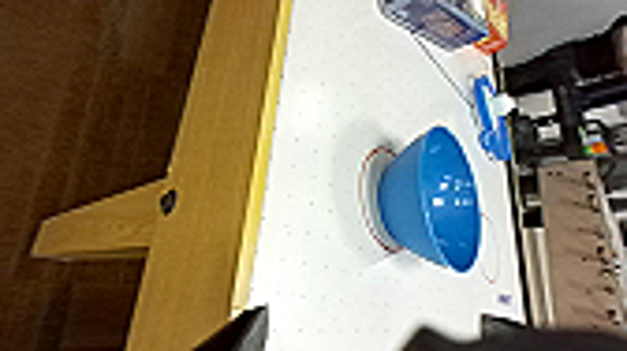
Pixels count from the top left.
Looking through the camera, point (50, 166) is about 79.3 cm away.
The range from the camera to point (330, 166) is 32.4 cm.
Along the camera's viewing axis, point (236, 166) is 25.0 cm out.
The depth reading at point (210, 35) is 37.6 cm.
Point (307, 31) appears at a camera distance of 33.7 cm.
